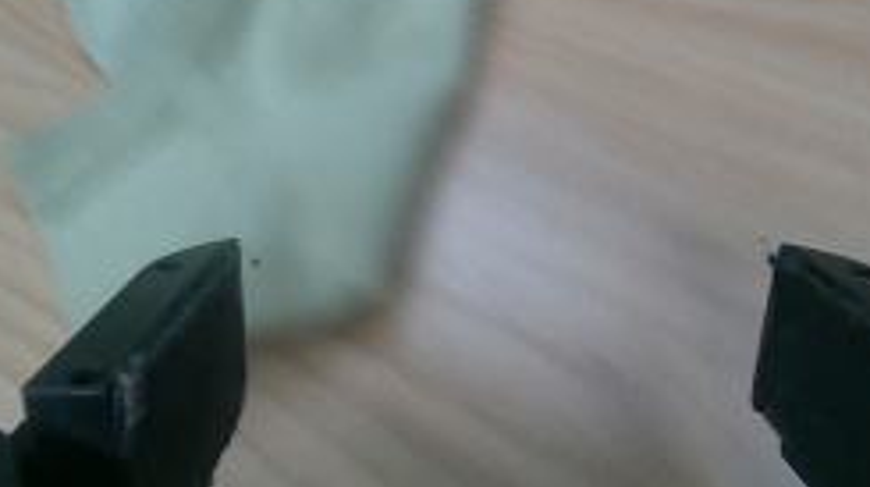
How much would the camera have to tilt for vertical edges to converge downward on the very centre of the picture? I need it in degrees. About 27 degrees
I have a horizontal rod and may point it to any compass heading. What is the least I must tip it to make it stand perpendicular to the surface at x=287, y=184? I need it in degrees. About 89 degrees
